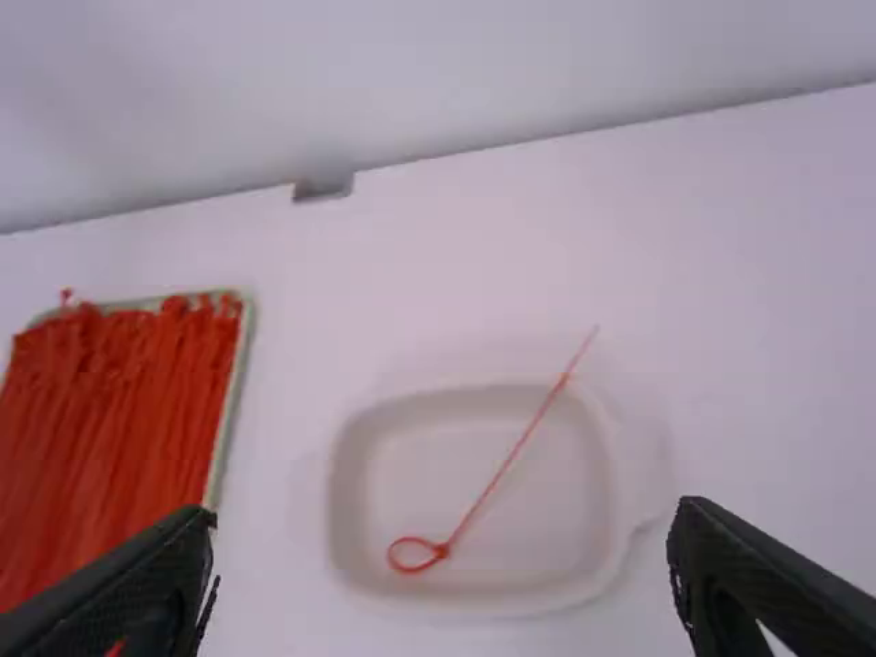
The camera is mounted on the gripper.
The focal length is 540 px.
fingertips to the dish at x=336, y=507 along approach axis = 20.2 cm
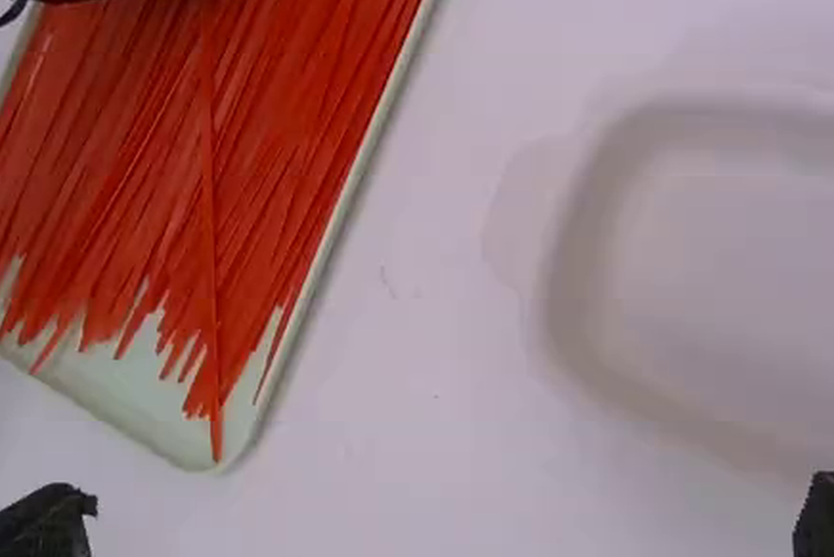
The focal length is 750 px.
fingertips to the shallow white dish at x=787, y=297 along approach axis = 19.4 cm
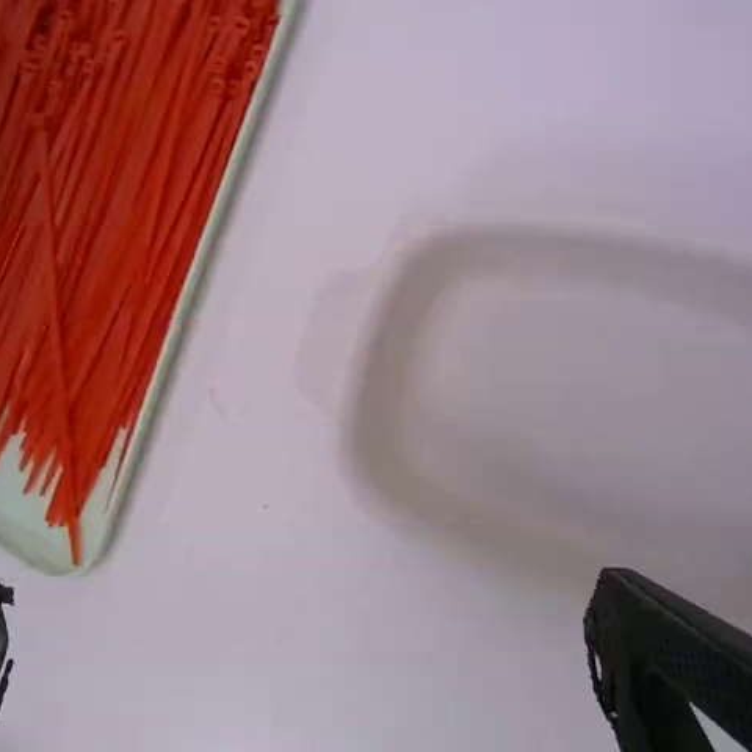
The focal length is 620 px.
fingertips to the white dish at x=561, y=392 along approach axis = 17.0 cm
